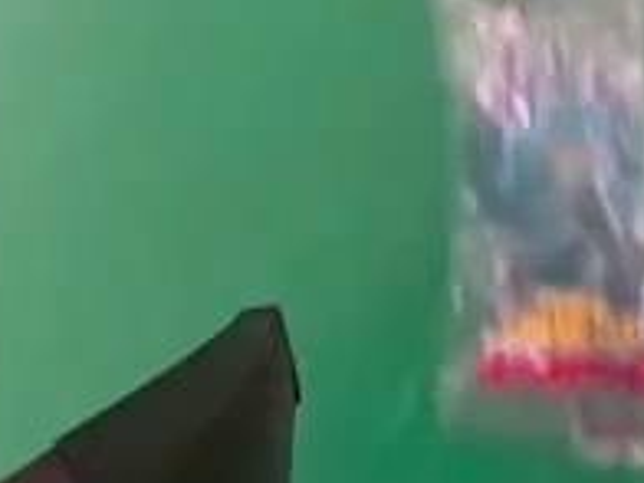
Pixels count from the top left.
Taking the spot at pixel (576, 146) as the closer one, how much farther is the spot at pixel (126, 110)?
The spot at pixel (126, 110) is farther by 2.8 centimetres.
Please estimate how far the spot at pixel (616, 202) lies from the spot at pixel (491, 271).
They're about 1.9 centimetres apart.
If I'm looking through this camera, how far away is the spot at pixel (133, 136)?
16.5 centimetres.
